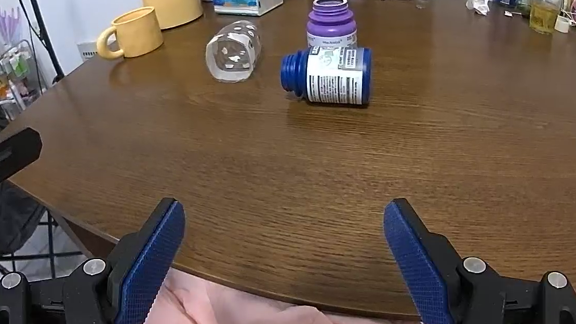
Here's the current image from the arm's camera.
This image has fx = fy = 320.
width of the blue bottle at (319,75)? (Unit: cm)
~5.9 cm.
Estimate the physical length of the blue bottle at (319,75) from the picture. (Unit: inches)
~3.9 in.
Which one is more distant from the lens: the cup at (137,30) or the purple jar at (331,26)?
The cup.
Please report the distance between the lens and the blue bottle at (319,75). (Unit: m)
~0.333 m.
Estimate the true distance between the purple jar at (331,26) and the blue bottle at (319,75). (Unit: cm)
~7.5 cm.
